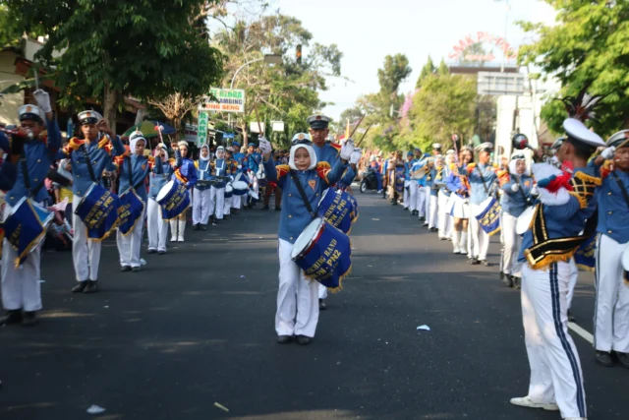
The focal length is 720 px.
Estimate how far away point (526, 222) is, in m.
5.451
